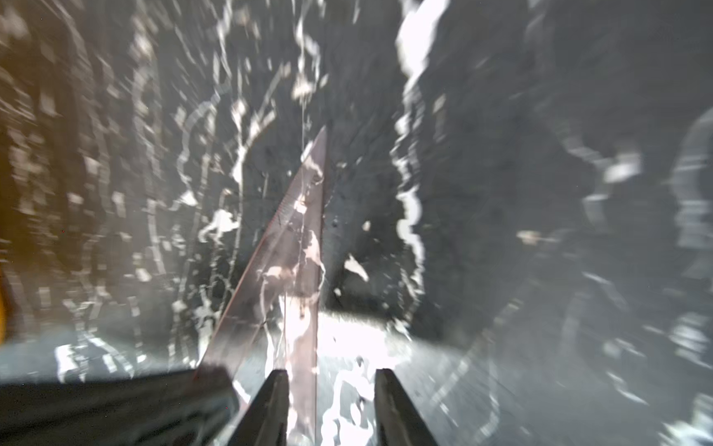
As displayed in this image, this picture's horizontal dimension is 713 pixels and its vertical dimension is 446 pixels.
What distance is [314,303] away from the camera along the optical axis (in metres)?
0.117

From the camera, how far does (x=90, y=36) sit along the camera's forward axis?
0.352 feet

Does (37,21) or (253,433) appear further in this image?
(37,21)

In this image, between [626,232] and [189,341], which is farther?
[189,341]

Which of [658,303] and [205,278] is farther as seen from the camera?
[205,278]

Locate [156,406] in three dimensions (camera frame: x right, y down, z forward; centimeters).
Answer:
(-6.0, 5.1, 7.7)

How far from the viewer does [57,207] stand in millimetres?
130

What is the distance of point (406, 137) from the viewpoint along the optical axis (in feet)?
0.320

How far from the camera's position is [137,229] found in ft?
0.407

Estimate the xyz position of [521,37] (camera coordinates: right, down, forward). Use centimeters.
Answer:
(4.8, -5.1, 8.7)

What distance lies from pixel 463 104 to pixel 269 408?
102 mm

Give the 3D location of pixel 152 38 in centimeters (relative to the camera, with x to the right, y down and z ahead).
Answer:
(-8.1, -6.9, 10.4)

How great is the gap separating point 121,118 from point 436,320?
0.509 feet

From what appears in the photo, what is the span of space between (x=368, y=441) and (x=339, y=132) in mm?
128

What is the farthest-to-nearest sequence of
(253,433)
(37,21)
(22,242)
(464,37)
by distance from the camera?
1. (22,242)
2. (37,21)
3. (464,37)
4. (253,433)

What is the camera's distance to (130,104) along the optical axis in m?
0.111

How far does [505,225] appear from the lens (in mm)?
99

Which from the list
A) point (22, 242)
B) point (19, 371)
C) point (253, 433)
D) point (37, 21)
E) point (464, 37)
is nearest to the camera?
point (253, 433)

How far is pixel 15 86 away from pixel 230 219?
12.4cm

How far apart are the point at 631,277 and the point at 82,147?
223 mm

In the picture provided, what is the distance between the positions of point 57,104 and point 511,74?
0.617 feet

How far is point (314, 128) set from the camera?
0.333ft

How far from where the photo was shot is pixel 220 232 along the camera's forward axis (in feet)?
0.384
